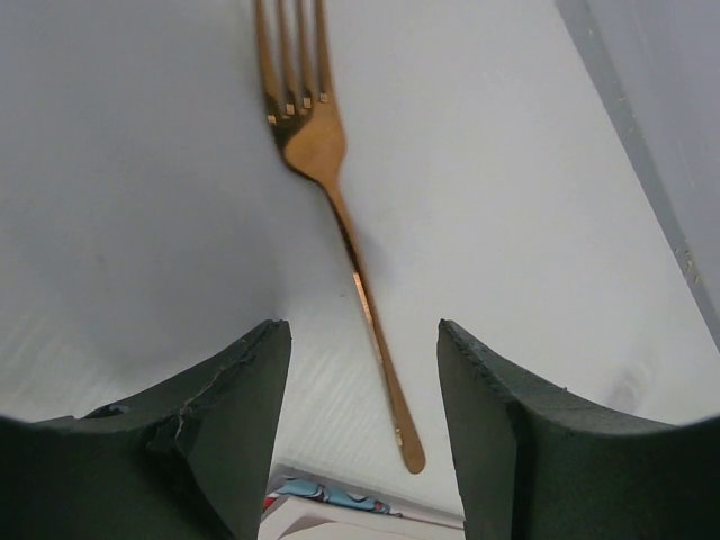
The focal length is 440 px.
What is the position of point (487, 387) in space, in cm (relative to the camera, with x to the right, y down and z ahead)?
(2.5, 2.2, 8.7)

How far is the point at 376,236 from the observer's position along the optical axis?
166mm

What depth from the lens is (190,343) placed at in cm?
14.1

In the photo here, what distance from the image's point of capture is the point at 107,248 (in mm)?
120

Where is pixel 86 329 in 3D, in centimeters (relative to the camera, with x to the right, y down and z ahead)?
(-7.8, 1.5, 12.4)

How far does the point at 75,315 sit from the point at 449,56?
149 millimetres

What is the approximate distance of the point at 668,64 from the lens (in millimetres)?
211

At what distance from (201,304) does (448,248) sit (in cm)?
10.2

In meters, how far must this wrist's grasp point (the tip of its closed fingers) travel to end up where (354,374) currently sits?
0.04

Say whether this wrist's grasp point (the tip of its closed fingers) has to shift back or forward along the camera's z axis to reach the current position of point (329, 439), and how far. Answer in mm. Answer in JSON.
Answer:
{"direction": "forward", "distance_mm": 35}

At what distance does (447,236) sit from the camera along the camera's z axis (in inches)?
7.29

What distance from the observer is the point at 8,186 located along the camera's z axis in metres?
0.11

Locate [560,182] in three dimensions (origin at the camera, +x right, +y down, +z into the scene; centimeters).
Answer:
(9.8, -4.5, 21.4)

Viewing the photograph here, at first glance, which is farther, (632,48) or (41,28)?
(632,48)

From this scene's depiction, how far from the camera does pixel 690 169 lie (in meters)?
0.26

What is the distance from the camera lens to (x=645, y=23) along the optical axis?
20.0 centimetres

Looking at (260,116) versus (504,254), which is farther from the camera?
(504,254)

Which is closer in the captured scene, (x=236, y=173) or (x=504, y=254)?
(x=236, y=173)

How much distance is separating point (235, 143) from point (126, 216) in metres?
0.04

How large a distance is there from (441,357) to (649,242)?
0.22m

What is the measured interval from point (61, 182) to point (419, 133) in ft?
0.38

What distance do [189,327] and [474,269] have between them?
123mm

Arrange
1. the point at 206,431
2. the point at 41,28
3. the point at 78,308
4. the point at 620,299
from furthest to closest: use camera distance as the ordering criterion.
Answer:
the point at 620,299 → the point at 78,308 → the point at 41,28 → the point at 206,431

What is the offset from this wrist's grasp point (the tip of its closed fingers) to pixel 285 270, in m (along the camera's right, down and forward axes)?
(-0.026, -0.019, 0.001)

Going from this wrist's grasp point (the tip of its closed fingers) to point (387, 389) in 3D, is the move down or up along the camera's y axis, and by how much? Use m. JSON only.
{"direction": "down", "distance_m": 0.032}

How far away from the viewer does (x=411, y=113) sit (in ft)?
0.52

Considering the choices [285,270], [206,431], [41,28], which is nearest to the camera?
[206,431]
